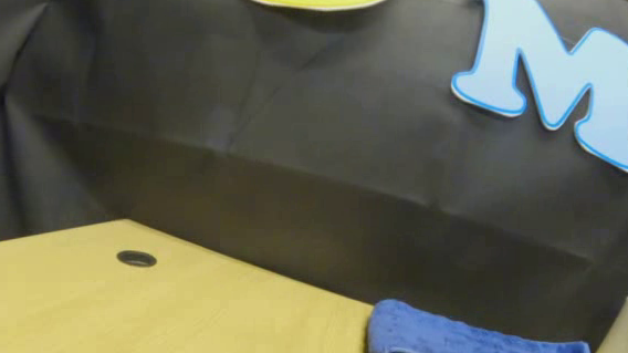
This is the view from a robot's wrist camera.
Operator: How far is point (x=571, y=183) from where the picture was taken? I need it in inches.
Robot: 22.2 in
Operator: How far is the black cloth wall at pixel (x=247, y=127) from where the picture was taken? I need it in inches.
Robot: 26.9 in
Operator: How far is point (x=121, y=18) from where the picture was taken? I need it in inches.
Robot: 27.4 in
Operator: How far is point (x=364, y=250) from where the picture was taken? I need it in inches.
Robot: 25.2 in
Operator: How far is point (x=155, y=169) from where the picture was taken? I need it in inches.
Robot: 28.5 in
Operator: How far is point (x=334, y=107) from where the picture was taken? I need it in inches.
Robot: 25.8 in
